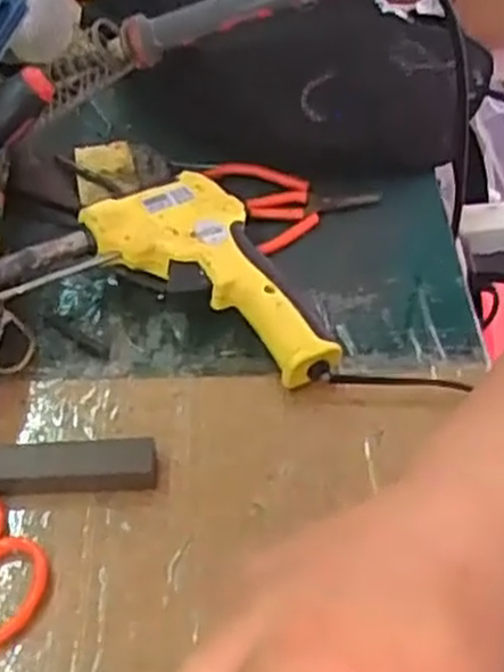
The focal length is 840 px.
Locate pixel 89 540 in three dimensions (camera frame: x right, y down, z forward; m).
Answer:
(-0.075, 0.094, 0.380)

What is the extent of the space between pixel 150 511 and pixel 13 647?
87 mm

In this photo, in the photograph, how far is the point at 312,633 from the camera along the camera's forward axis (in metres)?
0.224

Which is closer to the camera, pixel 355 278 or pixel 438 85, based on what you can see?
pixel 355 278

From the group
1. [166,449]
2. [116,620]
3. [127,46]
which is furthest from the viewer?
[127,46]

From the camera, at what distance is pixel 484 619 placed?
24.3 cm

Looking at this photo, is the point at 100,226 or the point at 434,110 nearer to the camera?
the point at 100,226

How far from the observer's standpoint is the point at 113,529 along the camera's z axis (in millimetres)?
384

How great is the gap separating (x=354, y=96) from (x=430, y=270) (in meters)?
0.126

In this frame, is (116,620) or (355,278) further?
(355,278)

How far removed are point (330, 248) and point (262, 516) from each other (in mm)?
182

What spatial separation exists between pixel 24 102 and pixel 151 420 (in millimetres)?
179

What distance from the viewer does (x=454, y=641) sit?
0.235 meters

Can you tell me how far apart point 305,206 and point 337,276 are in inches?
2.24

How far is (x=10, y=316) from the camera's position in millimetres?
463

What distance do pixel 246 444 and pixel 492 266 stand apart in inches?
10.00

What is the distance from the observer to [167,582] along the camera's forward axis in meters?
0.367

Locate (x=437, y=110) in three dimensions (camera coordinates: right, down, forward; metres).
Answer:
(0.116, -0.142, 0.553)

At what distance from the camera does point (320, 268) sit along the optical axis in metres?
0.495

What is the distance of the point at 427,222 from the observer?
0.531 metres

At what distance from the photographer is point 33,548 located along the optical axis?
0.369 metres

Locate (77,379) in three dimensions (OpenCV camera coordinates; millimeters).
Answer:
(-92, 23, 438)

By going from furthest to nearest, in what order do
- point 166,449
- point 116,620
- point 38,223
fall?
1. point 38,223
2. point 166,449
3. point 116,620
